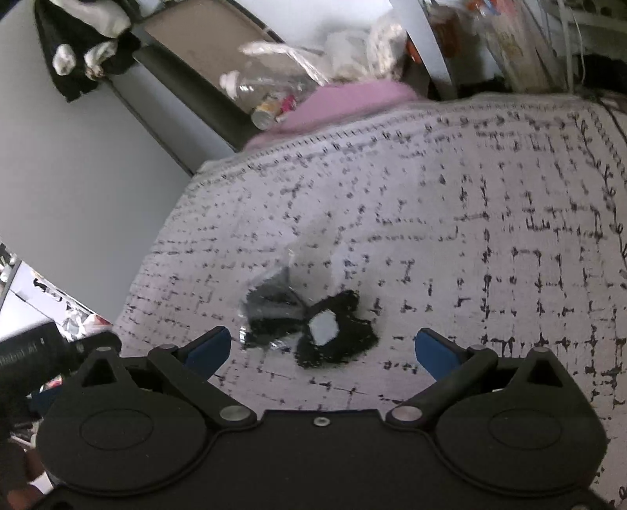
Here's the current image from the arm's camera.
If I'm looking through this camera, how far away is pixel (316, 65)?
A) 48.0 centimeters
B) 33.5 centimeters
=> A)
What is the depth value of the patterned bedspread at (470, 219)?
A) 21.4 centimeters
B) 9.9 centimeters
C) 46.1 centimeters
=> A)
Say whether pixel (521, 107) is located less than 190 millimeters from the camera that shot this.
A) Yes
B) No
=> B)
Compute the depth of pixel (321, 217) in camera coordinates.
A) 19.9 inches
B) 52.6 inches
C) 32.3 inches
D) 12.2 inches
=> D)
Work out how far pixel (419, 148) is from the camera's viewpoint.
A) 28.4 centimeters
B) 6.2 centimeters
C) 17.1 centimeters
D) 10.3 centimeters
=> A)
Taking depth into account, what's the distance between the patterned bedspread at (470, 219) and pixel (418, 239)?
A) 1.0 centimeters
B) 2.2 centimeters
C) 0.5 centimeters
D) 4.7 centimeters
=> D)
